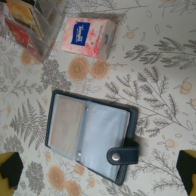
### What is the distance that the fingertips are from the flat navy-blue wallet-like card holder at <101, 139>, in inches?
5.2 in.

